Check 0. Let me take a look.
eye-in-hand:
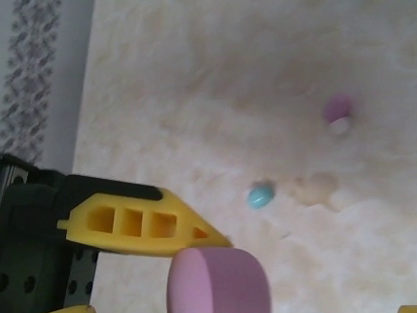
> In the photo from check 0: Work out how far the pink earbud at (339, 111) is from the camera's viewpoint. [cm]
25.3cm
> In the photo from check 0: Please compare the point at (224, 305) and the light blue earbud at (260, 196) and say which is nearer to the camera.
the point at (224, 305)
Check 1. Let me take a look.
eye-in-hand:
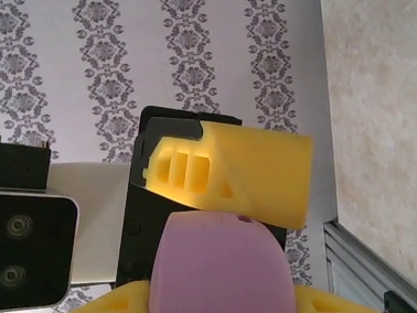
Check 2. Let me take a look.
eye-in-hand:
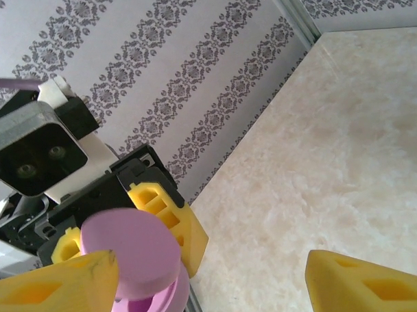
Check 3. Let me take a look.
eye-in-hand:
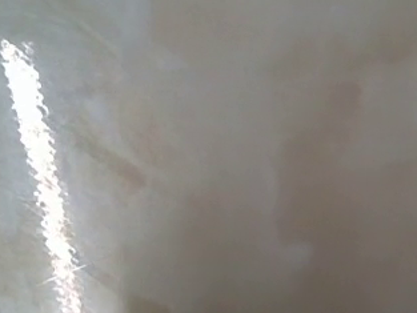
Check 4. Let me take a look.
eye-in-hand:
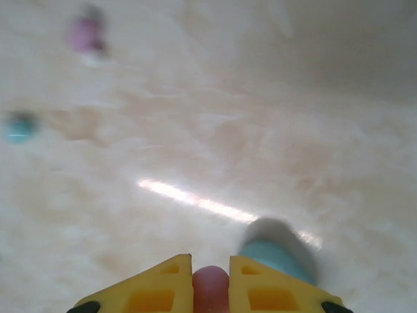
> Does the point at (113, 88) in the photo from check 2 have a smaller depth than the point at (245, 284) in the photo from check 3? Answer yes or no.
no
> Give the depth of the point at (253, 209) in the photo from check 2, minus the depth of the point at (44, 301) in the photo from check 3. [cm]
48.6cm
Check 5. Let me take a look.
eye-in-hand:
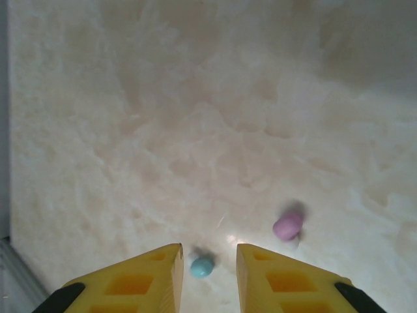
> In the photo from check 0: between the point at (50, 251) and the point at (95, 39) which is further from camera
the point at (95, 39)
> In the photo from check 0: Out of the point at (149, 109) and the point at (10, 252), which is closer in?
the point at (10, 252)
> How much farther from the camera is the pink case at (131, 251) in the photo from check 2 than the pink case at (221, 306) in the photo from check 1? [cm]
4.9cm
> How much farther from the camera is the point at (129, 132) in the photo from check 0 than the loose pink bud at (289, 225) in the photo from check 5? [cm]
34.9cm
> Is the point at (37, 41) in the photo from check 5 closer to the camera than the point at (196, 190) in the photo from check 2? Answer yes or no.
yes
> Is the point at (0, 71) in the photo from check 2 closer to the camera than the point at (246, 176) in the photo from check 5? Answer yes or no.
no
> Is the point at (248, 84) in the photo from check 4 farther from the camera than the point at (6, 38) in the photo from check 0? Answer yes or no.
no
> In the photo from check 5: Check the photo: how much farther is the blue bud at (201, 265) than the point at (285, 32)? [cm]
5.4cm
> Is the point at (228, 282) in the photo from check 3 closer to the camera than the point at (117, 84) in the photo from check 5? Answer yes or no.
yes
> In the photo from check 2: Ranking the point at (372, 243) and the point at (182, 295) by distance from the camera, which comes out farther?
the point at (372, 243)
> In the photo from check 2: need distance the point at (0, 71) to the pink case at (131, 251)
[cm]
61.8cm
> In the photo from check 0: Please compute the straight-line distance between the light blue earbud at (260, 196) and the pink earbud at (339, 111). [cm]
9.2cm
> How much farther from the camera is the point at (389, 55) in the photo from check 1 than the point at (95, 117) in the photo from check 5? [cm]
19.1cm
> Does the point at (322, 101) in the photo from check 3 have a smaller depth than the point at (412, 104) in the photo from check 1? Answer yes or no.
yes
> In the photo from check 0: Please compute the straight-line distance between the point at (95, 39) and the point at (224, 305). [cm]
61.8cm
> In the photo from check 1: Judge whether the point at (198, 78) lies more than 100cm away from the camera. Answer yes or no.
no
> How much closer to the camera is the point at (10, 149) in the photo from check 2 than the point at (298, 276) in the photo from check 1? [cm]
70.0cm
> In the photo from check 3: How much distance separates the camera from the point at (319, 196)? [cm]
8.6cm
